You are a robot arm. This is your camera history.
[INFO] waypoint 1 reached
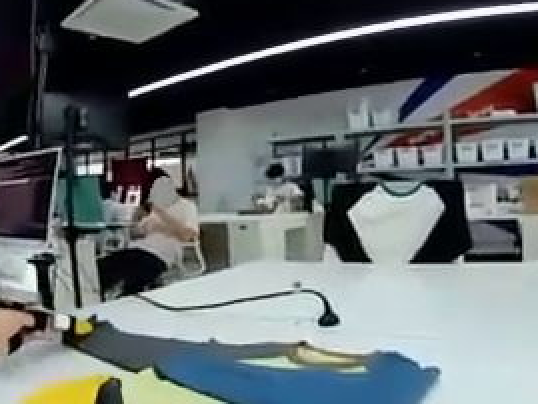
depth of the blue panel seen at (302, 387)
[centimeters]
44.6
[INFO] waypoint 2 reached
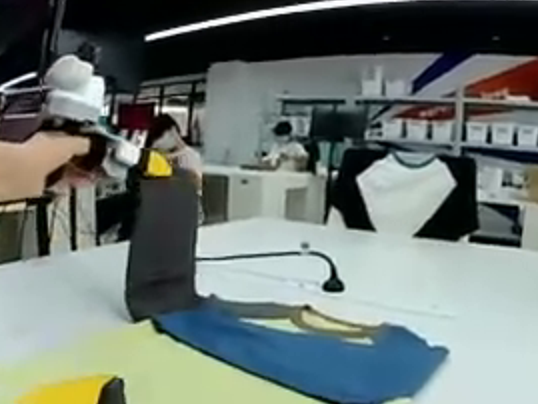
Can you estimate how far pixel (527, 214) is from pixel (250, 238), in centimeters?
231.4
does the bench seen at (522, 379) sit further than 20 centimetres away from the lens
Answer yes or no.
yes
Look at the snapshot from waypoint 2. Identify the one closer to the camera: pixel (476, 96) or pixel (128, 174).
pixel (128, 174)
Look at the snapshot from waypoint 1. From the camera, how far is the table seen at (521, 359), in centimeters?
43.0
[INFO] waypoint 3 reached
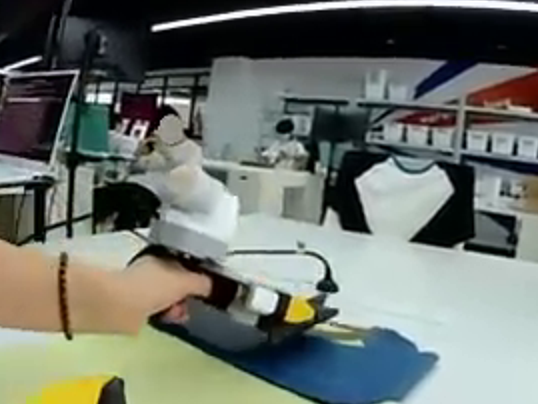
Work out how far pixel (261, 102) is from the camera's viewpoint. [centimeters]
605.1
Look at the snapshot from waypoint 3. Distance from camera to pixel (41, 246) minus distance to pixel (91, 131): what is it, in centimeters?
-126.4
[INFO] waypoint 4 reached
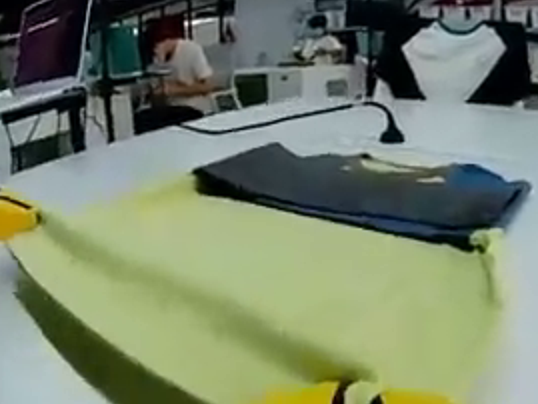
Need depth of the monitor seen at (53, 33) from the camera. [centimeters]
88.9
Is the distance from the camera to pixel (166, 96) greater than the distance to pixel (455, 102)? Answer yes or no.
yes
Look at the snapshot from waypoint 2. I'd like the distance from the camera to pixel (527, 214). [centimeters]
251.8
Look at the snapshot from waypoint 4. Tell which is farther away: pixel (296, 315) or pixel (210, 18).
pixel (210, 18)
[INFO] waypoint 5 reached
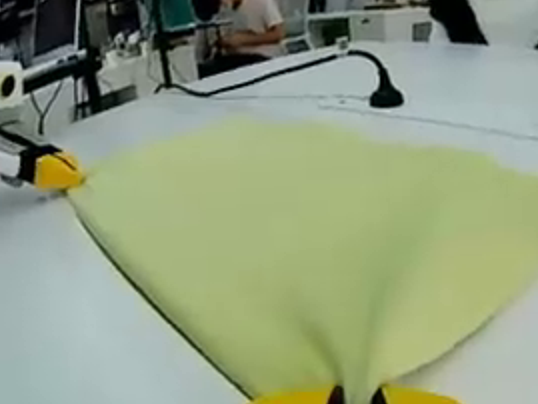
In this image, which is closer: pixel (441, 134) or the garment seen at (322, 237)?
garment seen at (322, 237)
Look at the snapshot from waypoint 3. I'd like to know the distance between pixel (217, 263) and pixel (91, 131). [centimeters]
190.7
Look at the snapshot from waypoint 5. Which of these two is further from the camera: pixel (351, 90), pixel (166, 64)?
pixel (166, 64)
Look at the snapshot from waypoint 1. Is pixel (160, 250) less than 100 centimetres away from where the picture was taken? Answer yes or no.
no
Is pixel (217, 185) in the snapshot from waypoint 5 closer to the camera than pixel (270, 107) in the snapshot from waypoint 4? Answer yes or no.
yes
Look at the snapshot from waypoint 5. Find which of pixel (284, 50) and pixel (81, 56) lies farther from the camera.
pixel (284, 50)
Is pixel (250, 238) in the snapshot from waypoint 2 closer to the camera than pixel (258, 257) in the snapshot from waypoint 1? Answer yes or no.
yes
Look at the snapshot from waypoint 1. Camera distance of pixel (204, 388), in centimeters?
45.7
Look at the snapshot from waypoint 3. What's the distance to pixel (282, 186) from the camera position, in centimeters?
410.7
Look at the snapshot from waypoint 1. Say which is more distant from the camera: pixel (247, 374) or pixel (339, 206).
pixel (339, 206)
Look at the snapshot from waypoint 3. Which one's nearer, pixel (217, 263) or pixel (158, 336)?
pixel (217, 263)
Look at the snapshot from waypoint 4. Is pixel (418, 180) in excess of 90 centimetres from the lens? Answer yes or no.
no
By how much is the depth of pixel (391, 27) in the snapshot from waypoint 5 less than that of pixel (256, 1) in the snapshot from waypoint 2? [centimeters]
115.5
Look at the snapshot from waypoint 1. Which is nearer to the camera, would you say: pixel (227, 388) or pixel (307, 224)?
pixel (227, 388)
